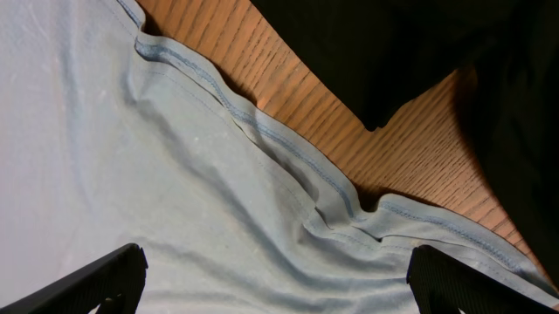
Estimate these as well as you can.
[request] fingers to the grey garment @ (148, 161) how far
Tell me briefly.
[reply] 18.4 centimeters.
